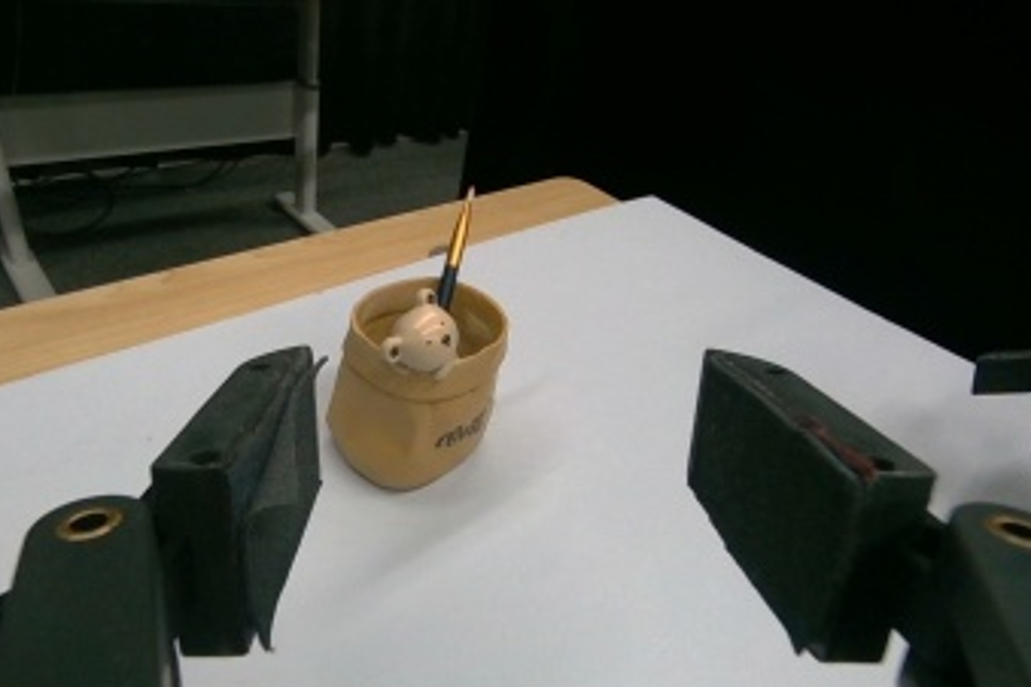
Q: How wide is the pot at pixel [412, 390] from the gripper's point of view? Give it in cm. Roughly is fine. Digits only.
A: 8
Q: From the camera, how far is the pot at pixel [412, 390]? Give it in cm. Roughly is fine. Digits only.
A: 29
